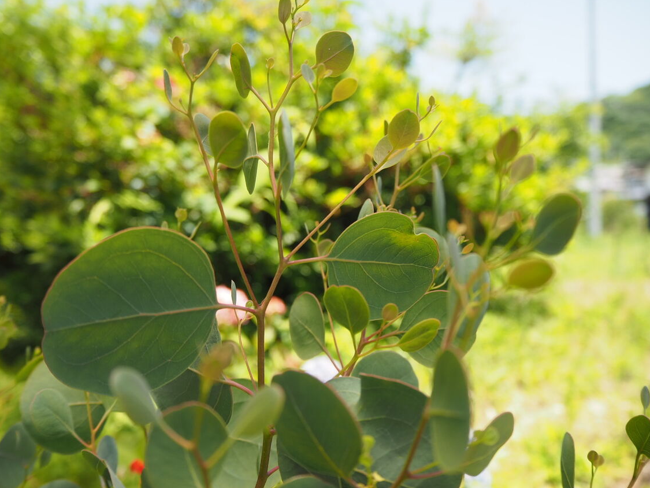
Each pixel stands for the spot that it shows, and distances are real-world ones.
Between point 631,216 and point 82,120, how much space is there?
12.6m

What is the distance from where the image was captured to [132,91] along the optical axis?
199 centimetres

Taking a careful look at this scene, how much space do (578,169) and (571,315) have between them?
91 cm

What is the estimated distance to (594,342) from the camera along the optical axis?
2.55 meters

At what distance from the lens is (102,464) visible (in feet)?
0.79

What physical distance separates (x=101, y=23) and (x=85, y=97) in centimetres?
39

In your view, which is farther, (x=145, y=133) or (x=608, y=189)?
(x=608, y=189)

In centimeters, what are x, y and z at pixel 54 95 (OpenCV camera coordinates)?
(-129, -71, 219)

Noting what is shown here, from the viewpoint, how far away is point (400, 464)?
207 mm

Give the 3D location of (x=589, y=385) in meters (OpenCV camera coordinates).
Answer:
(1.18, 0.63, 2.06)

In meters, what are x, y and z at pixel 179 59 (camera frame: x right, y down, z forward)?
(-0.07, -0.09, 0.23)

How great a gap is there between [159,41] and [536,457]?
2598mm

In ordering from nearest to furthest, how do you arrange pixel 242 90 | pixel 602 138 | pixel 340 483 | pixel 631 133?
pixel 340 483, pixel 242 90, pixel 602 138, pixel 631 133

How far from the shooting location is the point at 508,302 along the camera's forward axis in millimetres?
3007

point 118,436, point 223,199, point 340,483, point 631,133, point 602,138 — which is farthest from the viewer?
point 631,133

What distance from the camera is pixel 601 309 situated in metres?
3.10

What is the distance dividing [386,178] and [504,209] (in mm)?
777

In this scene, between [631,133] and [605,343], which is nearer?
[605,343]

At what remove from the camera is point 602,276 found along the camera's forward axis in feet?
14.4

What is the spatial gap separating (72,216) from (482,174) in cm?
193

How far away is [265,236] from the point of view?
6.62 ft

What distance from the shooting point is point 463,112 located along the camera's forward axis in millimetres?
2090

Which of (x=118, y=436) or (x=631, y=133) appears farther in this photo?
(x=631, y=133)
